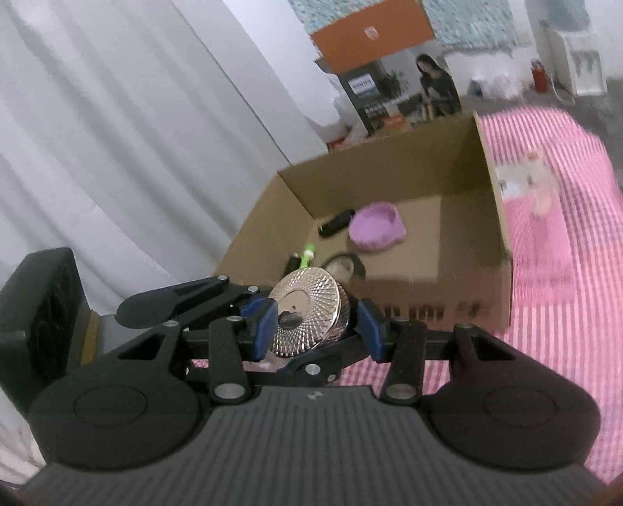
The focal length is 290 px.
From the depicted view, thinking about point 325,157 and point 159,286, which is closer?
point 325,157

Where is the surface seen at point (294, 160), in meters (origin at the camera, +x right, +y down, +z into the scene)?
(-0.123, -0.483, 1.689)

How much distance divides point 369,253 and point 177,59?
4.638 ft

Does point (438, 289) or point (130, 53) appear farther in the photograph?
point (130, 53)

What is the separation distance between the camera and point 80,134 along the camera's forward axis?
0.829 m

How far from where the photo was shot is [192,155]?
48.77 inches

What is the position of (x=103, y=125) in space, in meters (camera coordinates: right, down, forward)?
(-0.885, -0.486, 0.901)

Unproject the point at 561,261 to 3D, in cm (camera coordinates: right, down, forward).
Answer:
(25.3, 2.0, 21.7)

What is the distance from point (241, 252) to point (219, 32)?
4.596 ft

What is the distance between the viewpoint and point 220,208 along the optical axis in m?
1.361

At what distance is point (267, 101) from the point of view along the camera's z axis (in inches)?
56.29

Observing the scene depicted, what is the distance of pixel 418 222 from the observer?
1.224ft

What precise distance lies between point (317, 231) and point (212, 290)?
0.961ft

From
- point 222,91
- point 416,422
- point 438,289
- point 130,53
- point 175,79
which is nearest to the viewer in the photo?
point 416,422

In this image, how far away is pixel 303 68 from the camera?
1455 millimetres

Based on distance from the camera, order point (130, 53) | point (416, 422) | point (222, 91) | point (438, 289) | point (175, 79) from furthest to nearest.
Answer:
point (222, 91), point (175, 79), point (130, 53), point (438, 289), point (416, 422)

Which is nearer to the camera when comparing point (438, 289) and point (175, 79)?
point (438, 289)

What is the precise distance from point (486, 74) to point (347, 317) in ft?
5.938

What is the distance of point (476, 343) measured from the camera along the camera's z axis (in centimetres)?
7.6

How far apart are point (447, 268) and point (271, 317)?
0.816ft

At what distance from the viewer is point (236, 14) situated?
1078 millimetres

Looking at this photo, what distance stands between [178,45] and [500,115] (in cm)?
148.4

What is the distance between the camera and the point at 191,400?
0.051 metres
